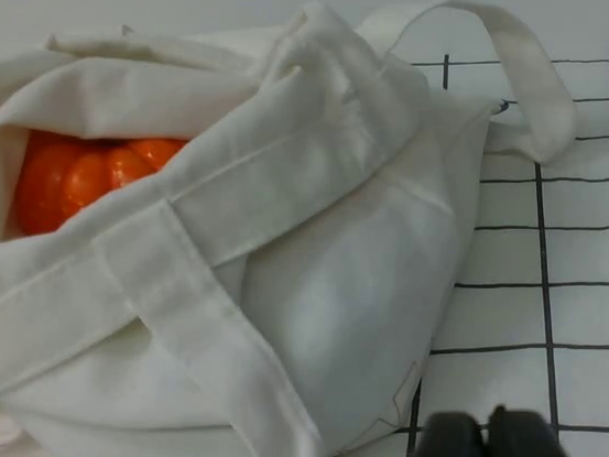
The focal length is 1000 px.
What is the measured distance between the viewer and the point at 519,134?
47.4 cm

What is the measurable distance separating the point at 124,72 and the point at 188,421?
166mm

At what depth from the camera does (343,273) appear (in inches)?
12.52

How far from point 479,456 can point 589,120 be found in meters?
0.43

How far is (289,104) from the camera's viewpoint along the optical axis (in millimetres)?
328

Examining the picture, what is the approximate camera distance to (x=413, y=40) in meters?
0.58

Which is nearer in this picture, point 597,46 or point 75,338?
point 75,338

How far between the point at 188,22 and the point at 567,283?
31.0cm

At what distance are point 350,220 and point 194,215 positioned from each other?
0.186 feet

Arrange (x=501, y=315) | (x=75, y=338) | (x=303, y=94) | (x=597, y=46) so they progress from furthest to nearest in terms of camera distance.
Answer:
(x=597, y=46) > (x=501, y=315) > (x=303, y=94) > (x=75, y=338)

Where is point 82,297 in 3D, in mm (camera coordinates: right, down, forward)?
(-59, 19, 281)

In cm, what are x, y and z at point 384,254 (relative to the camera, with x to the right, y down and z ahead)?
(2.6, 0.9, 33.0)

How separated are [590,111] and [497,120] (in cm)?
5.1

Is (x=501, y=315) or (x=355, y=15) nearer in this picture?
(x=501, y=315)

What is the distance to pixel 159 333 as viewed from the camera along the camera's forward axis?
0.28 m

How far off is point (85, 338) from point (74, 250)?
2.6 cm

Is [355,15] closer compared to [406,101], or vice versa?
[406,101]

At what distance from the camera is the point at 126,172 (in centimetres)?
37.6

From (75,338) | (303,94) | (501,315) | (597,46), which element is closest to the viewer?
(75,338)

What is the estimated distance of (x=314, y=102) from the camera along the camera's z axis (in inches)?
13.27

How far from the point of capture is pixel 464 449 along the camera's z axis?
102 mm

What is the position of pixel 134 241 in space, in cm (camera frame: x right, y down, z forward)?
(-4.5, 0.4, 28.1)

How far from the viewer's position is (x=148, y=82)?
40.1 cm
